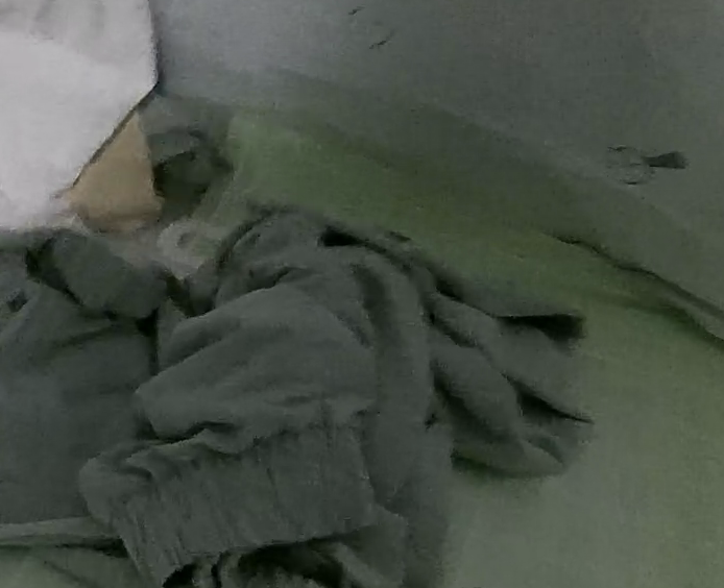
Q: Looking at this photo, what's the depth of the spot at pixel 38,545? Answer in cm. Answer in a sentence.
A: Looking through the camera, the spot at pixel 38,545 is about 31.8 centimeters away.
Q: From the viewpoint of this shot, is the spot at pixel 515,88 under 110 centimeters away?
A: yes
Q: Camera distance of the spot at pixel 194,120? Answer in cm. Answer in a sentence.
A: Seen from the camera, the spot at pixel 194,120 lies at a depth of 56.5 centimeters.
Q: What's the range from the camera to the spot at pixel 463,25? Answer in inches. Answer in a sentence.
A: The distance between the lens and the spot at pixel 463,25 is 18.3 inches.
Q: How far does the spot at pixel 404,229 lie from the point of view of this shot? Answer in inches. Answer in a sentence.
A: The spot at pixel 404,229 sits 22.5 inches from the camera.
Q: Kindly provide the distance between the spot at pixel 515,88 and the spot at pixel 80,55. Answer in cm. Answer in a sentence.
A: From the spot at pixel 515,88 to the spot at pixel 80,55 it is 28.8 centimeters.
